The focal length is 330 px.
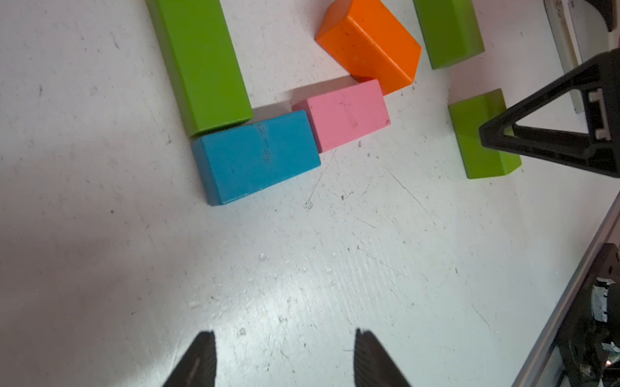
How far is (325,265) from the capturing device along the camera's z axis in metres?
0.19

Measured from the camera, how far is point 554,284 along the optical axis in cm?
36.0

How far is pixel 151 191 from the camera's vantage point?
0.437 ft

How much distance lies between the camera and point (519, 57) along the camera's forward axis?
1.210 ft

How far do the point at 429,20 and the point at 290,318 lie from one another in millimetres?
229

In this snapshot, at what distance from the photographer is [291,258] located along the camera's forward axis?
0.569ft

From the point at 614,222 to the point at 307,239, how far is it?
524mm

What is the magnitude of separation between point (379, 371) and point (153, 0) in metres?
0.15

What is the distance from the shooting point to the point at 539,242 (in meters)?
0.35

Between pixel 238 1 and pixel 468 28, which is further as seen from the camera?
pixel 468 28

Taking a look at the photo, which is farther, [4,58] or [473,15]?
[473,15]

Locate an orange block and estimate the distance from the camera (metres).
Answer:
[370, 37], 0.182 metres

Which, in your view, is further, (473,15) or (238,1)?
(473,15)

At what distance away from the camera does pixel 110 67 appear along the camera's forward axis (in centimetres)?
12.6

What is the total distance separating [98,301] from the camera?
12.0 cm

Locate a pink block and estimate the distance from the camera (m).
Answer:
[345,113], 0.184 m

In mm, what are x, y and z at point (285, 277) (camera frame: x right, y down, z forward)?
(-13, 40, 170)

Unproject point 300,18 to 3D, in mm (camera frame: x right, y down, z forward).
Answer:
(-6, -98, 188)

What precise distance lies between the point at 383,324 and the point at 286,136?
126 millimetres
